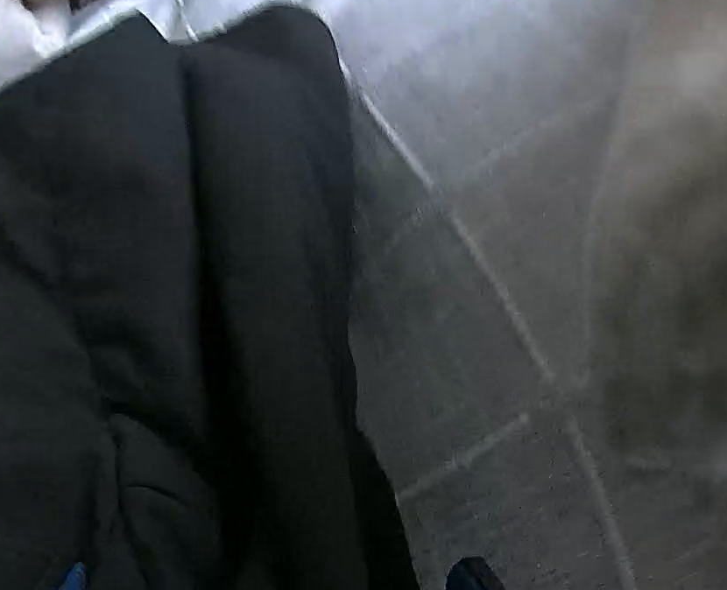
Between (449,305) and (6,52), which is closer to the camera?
(449,305)

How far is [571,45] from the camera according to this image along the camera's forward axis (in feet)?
0.558

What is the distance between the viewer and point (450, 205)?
166 mm

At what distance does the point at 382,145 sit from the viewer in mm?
189

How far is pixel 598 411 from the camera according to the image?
122mm

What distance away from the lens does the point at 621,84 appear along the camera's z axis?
154mm

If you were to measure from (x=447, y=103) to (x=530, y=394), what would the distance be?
0.343 feet

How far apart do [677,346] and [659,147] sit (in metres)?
0.060

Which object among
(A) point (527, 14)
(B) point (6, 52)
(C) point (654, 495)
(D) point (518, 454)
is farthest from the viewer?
(B) point (6, 52)

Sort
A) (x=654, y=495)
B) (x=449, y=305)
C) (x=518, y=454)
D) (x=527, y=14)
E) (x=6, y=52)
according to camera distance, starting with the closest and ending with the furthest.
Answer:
(x=654, y=495) < (x=518, y=454) < (x=449, y=305) < (x=527, y=14) < (x=6, y=52)

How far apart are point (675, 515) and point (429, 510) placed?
6.6cm

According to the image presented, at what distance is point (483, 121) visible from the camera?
172 millimetres

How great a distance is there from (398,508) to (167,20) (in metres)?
0.377

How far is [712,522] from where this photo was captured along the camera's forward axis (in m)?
0.097

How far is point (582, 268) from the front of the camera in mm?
137

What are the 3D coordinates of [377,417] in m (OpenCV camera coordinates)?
(0.004, 0.035, 0.155)

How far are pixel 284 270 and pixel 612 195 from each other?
3.71 inches

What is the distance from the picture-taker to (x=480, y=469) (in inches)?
5.24

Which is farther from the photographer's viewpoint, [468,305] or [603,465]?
[468,305]

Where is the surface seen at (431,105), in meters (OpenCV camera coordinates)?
(0.026, -0.068, 0.185)

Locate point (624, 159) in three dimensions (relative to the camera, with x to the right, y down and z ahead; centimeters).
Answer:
(7.7, -4.3, 14.3)

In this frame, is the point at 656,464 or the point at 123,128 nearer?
the point at 656,464

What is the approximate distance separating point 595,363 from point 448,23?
14.9cm
